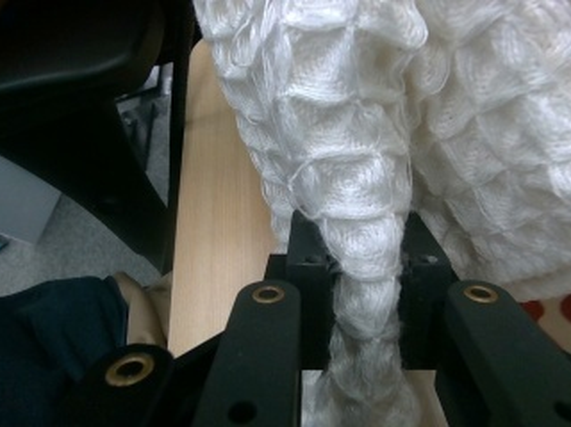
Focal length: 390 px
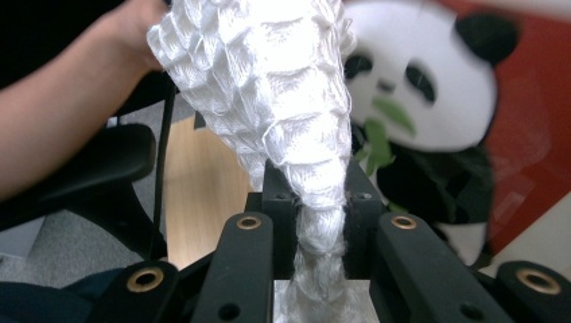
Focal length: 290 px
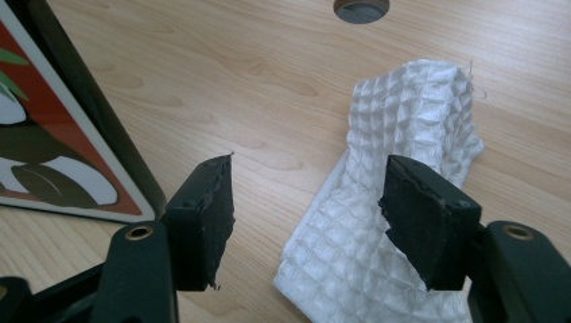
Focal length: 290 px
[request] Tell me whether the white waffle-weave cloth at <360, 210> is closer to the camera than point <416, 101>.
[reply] no
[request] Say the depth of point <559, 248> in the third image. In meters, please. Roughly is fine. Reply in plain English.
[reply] Looking through the camera, point <559, 248> in the third image is about 0.16m away.
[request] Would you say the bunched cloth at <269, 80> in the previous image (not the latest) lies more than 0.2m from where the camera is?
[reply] no
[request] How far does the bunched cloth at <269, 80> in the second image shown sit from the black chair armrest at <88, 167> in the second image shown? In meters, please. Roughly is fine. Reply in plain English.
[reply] The actual distance between the black chair armrest at <88, 167> in the second image shown and the bunched cloth at <269, 80> in the second image shown is close to 0.34m.
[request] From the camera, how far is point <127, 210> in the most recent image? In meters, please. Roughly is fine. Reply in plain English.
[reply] From where the picture was taken, point <127, 210> in the most recent image is about 0.19m away.
